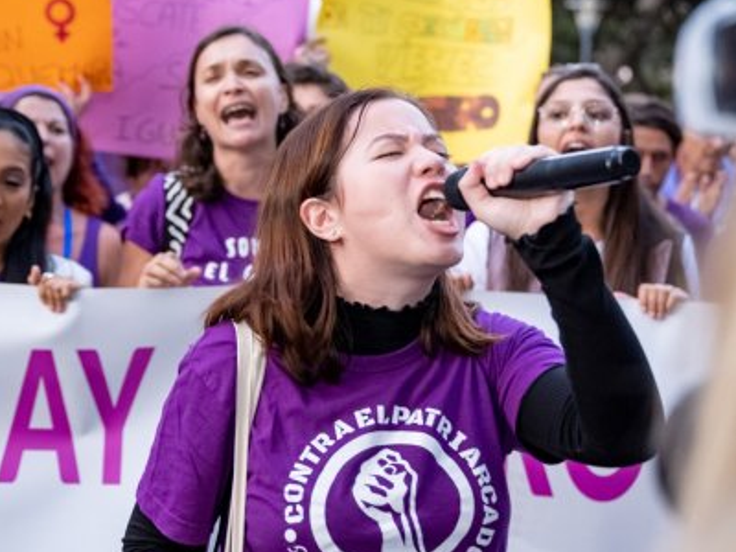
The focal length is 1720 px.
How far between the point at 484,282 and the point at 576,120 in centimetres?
54

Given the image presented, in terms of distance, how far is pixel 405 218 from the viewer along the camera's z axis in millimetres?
2860

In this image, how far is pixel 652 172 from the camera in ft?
21.4

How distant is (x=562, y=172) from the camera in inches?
87.1

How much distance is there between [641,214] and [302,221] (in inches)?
71.2

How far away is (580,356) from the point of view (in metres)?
2.42

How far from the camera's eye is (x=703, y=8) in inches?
44.4

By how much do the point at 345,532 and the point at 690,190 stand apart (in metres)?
4.63

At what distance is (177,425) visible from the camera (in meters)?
2.76

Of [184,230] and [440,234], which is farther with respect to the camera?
[184,230]

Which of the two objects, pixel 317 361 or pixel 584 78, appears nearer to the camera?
pixel 317 361

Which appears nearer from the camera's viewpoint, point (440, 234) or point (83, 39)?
point (440, 234)

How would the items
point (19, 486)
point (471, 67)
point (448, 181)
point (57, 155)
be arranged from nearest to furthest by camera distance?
point (448, 181)
point (19, 486)
point (57, 155)
point (471, 67)

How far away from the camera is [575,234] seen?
2.34 meters

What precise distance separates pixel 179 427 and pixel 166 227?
71.9 inches

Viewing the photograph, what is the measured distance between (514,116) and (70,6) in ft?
5.27

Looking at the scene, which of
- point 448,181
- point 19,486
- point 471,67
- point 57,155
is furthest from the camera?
point 471,67

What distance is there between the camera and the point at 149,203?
4.56m

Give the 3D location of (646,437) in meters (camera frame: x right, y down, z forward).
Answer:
(0.42, 0.24, 2.58)

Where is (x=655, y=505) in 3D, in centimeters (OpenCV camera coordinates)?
(73, 58, 437)

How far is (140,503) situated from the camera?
9.13 feet

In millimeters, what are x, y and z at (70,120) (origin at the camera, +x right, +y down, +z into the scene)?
(-930, -487, 5360)

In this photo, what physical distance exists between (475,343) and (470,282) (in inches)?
54.6
